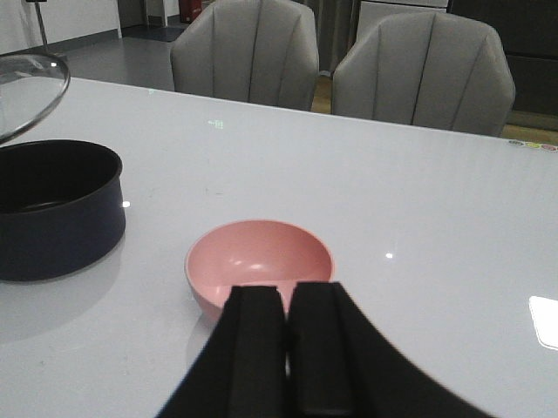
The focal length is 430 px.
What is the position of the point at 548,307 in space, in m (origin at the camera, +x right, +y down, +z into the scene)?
(0.278, 0.111, 0.442)

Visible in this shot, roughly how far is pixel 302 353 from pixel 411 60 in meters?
1.28

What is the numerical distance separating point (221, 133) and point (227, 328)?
72.3cm

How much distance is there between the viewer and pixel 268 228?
0.45m

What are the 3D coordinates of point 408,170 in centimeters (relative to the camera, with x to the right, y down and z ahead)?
(21.5, -4.7, 70.0)

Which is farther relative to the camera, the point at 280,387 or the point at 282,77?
the point at 282,77

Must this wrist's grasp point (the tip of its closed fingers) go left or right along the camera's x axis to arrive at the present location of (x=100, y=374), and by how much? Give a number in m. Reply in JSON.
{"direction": "left", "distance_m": 0.144}

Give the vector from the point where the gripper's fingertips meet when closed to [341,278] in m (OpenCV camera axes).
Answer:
(0.067, 0.053, 0.346)

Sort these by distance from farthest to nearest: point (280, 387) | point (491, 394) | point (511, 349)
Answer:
point (511, 349) → point (491, 394) → point (280, 387)

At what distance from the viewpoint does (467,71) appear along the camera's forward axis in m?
1.17

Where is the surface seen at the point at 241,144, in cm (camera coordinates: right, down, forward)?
(-6.2, -9.7, 75.9)

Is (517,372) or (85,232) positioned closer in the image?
(517,372)

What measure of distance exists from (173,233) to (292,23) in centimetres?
99.1

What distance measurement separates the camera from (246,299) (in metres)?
0.10

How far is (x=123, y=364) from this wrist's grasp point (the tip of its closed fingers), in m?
0.29

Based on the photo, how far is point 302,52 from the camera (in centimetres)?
126.7

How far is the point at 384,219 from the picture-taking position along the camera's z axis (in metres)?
0.57

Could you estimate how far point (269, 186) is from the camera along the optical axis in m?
0.63

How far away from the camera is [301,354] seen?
81mm

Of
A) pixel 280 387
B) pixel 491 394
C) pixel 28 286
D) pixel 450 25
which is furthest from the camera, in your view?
pixel 450 25

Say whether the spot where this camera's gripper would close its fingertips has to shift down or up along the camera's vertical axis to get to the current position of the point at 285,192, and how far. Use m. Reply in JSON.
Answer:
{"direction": "up", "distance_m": 0.042}

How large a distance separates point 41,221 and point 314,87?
0.98 metres

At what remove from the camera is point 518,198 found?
637mm

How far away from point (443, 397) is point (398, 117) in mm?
1291

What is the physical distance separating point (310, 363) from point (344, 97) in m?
1.20

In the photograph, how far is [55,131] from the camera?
2.510 feet

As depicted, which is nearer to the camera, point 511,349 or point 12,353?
point 12,353
